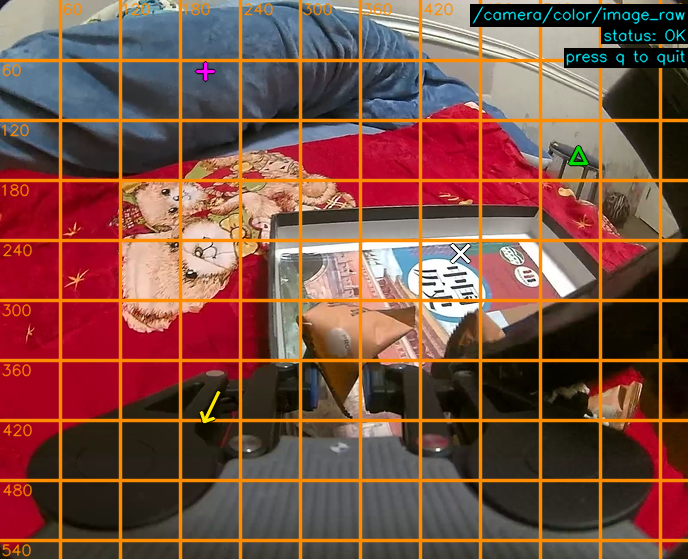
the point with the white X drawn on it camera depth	30.9 centimeters.
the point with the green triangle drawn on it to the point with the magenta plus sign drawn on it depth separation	66.3 centimeters.
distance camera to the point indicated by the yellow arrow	7.0 centimeters.
